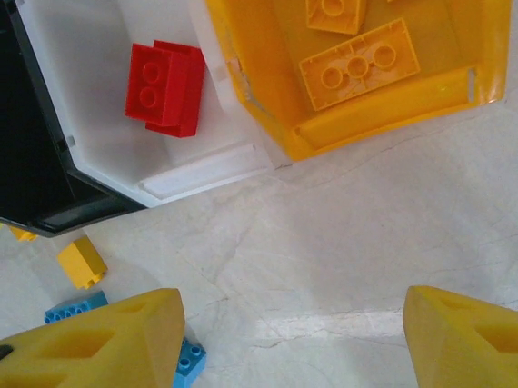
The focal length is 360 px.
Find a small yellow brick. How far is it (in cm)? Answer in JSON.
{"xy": [82, 263], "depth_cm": 32.7}
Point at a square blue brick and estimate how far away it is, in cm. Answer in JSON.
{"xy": [69, 308], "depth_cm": 33.9}
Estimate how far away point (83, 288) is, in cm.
35.6
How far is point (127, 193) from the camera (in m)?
0.248
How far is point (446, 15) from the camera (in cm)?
20.6
